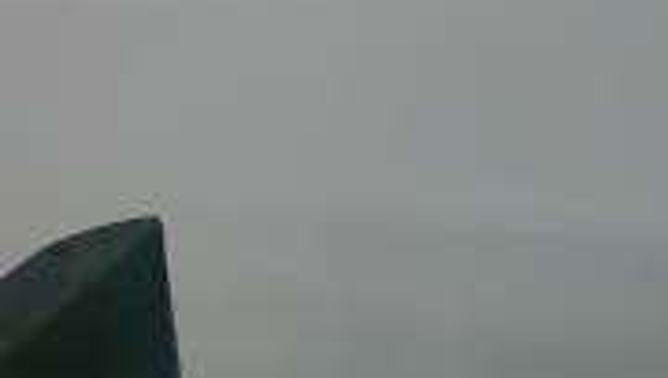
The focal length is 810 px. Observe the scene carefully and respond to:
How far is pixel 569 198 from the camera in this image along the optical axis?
0.578 ft

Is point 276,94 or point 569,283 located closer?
point 569,283

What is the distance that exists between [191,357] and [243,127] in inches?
2.51

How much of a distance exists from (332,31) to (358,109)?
0.031 metres

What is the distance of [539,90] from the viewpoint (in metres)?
0.196

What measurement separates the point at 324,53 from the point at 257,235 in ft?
0.190

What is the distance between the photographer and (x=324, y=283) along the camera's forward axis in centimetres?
18.3

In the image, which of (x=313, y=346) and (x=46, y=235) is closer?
(x=313, y=346)

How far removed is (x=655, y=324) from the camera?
15.3 cm

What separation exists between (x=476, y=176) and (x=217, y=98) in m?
0.078

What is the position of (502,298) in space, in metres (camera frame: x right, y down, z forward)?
(0.036, 0.023, 0.167)

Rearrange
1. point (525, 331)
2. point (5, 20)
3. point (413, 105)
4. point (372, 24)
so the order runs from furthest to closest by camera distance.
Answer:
point (5, 20) > point (372, 24) > point (413, 105) > point (525, 331)

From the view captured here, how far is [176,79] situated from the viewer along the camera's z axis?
0.235 m

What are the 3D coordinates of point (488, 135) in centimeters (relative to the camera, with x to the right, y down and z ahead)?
(3.8, -1.3, 19.3)

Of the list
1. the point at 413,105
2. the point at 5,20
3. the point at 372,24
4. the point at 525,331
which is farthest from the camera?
the point at 5,20

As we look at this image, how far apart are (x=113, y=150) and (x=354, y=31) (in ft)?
0.233

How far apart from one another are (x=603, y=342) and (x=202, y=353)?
0.279 ft

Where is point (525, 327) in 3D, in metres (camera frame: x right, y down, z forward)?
(0.039, 0.029, 0.162)

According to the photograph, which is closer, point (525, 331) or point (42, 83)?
point (525, 331)

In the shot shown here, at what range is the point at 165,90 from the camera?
0.233 metres

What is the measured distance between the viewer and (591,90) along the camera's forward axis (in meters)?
0.192

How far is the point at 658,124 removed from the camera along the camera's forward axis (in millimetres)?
180

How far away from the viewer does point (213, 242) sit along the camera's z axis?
0.198 metres
